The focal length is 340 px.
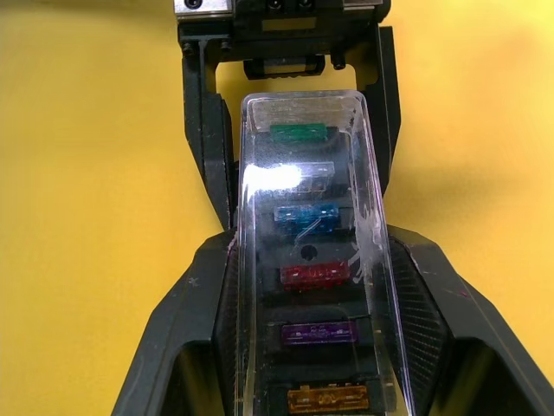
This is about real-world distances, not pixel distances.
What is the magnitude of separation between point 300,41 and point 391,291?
0.304ft

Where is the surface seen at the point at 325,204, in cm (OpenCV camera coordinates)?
(1.3, 0.0, 9.3)

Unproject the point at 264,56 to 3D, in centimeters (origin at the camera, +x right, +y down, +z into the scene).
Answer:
(-0.6, -5.8, 13.2)

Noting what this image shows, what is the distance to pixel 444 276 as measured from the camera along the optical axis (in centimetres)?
6.9

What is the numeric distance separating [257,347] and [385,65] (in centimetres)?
10.0

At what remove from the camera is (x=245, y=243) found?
0.293ft

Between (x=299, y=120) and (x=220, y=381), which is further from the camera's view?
(x=299, y=120)

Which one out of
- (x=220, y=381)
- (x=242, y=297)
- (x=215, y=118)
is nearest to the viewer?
(x=220, y=381)

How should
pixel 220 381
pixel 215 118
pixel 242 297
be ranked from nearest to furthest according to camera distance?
1. pixel 220 381
2. pixel 242 297
3. pixel 215 118

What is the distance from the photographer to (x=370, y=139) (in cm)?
10.0

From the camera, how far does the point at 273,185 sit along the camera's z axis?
0.316 feet

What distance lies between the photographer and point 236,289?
83 mm

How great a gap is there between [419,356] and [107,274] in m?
0.11

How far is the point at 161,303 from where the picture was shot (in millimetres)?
66

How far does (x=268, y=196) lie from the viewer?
0.311ft

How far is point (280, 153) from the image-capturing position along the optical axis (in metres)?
0.10

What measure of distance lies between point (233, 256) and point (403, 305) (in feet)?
0.14

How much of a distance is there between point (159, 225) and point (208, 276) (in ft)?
0.22

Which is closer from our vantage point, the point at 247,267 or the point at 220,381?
the point at 220,381

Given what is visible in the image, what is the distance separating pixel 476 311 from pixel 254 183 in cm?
6.2

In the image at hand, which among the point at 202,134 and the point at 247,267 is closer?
the point at 247,267

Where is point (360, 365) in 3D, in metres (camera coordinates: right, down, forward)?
(0.018, 0.036, 0.075)

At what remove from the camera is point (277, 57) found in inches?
5.29
